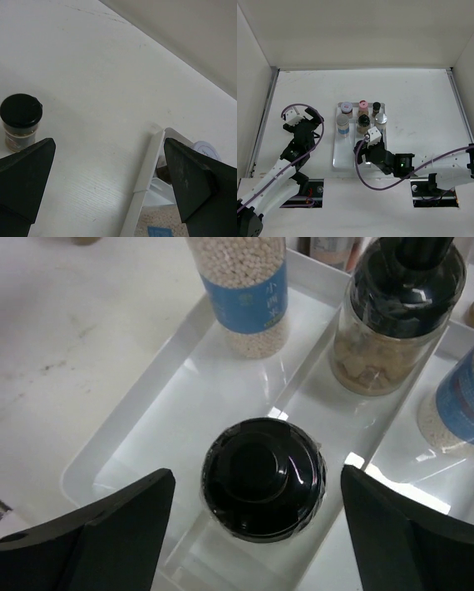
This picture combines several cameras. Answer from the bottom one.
<question>The blue-labelled bottle seen at (245, 288) — how far ahead of the fingertips along the approach axis? Reply in plain English.</question>
<answer>Depth-wise, along the approach, the blue-labelled bottle seen at (245, 288) lies in front of the fingers by 4.6 in.</answer>
<question>What forward advance puts the fingertips level with the black-capped jar seen at (399, 309)? Reply in plain English.</question>
<answer>Counting only the direction the gripper points, the black-capped jar seen at (399, 309) is ahead of the jaw tips by 3.0 in.</answer>
<question>How should I move, left or right, to get my gripper in line with the black-capped jar seen at (399, 309)? Reply in plain English.</question>
<answer>To reach the black-capped jar seen at (399, 309), the hand has to go right.</answer>
<question>Under 2 in from my fingertips to the black-capped bottle seen at (262, 479)?</question>
<answer>yes</answer>
<question>Can you confirm the jaws are lined up with the blue-labelled bottle seen at (245, 288) to within 1.6 in?</question>
<answer>yes</answer>
